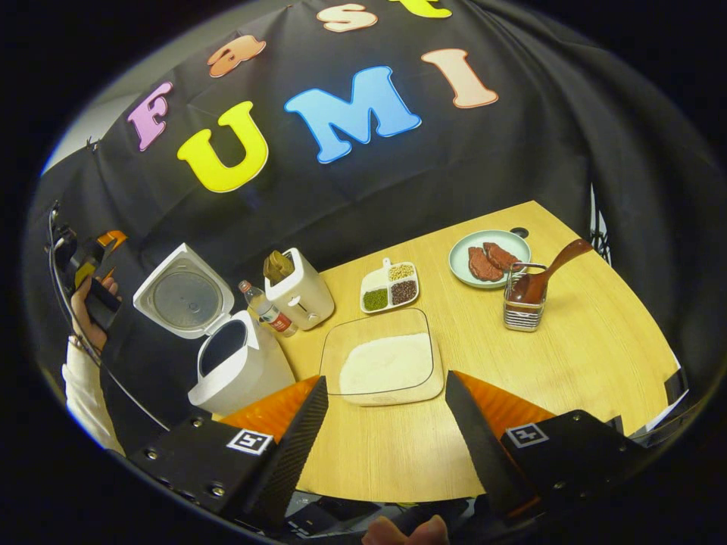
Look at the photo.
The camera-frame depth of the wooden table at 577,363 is 0.25 metres.
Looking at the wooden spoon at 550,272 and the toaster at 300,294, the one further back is the toaster.
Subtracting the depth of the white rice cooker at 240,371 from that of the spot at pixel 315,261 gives 0.53 metres.
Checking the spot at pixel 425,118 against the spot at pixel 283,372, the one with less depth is the spot at pixel 283,372.
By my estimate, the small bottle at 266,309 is 0.60 metres from the camera.
